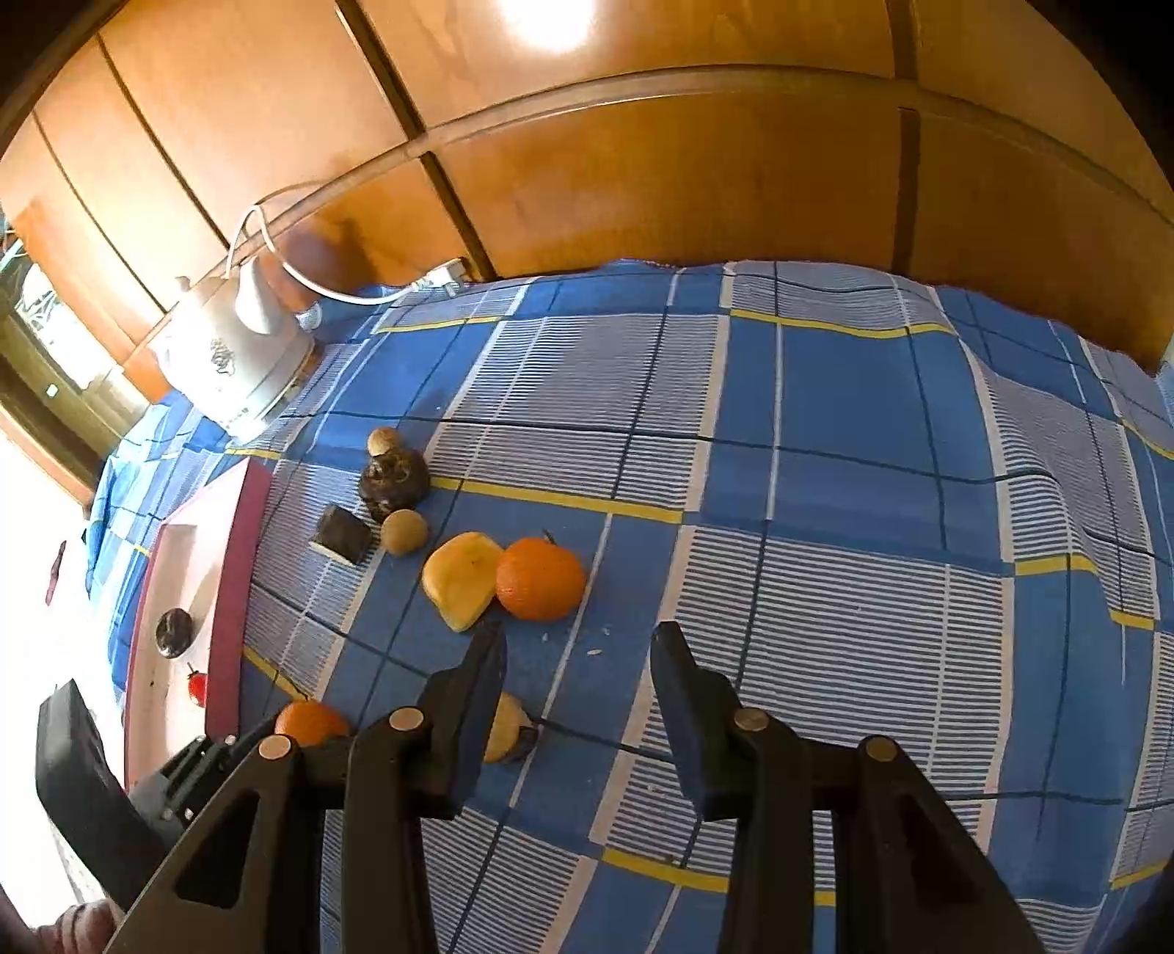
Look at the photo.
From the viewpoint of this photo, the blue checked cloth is 17.9 cm away.
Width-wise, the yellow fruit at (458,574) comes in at 4.1 cm.
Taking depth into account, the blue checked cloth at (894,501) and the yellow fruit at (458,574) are 21.3 cm apart.
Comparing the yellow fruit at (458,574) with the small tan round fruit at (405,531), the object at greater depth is the small tan round fruit.
